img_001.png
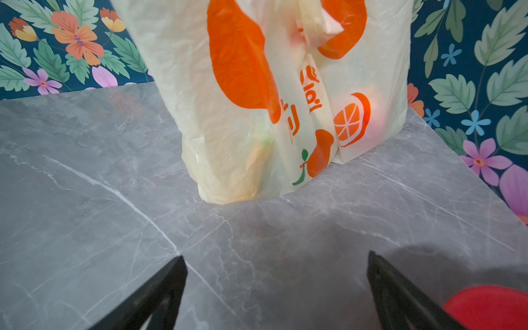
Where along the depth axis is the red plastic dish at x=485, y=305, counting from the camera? about 3.9 inches
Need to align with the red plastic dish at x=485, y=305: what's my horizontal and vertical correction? right by 4.5 inches / down by 0.9 inches
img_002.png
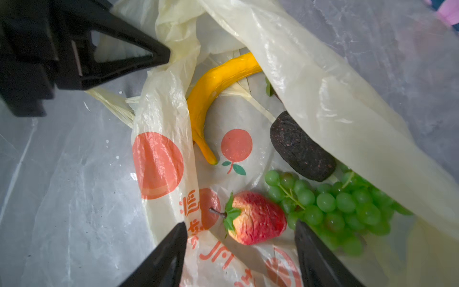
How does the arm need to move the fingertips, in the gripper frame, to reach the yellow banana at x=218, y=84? left by 1.0 inches / up by 2.0 inches / forward by 6.2 inches
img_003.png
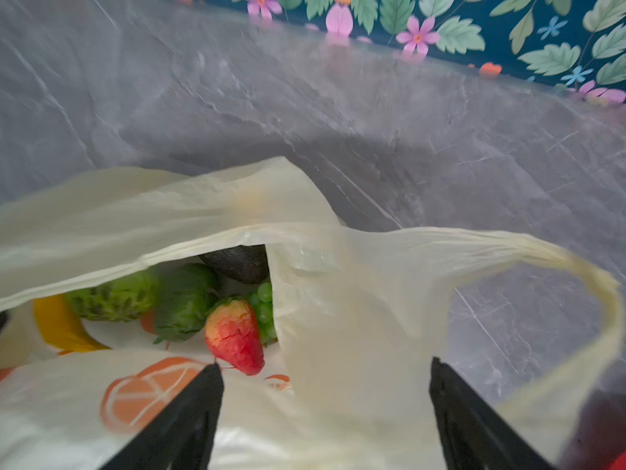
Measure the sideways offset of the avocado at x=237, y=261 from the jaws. left by 3.3 inches
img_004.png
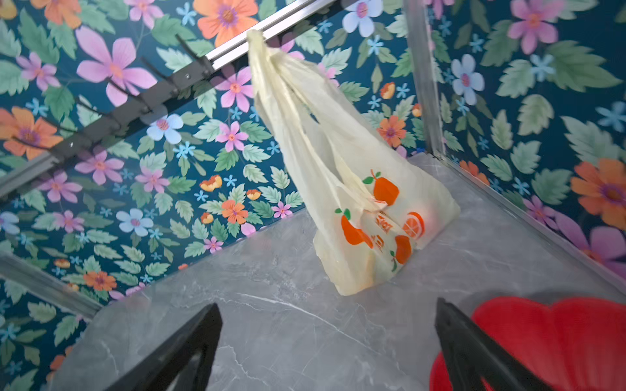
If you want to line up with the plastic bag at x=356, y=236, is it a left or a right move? right
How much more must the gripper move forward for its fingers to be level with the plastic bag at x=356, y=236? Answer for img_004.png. about 6.6 inches
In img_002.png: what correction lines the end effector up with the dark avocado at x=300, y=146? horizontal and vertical right by 2.7 inches / up by 0.1 inches
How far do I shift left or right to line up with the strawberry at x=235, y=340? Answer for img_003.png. left by 3.0 inches
